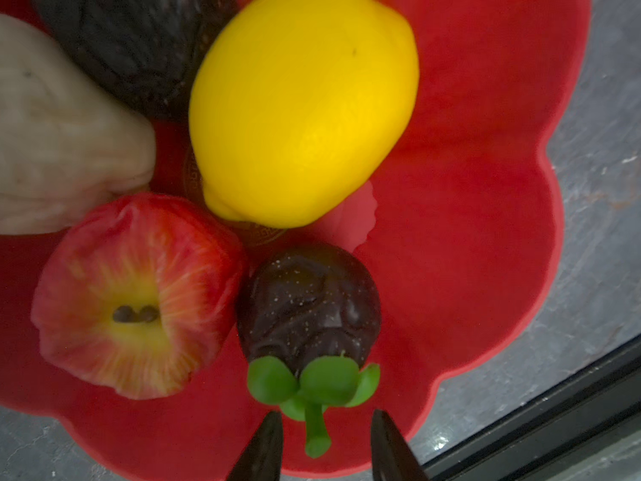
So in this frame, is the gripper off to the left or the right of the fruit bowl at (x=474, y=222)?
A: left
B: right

A

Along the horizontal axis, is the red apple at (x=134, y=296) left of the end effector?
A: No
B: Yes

B

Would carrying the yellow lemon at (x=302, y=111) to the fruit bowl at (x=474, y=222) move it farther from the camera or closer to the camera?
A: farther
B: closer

A

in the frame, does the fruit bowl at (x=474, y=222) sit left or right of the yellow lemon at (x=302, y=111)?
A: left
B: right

B

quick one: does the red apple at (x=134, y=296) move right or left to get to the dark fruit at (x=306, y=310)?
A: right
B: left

A

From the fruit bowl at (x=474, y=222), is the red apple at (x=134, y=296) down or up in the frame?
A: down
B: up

A

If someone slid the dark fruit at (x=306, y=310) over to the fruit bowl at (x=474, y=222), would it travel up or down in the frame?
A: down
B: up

B

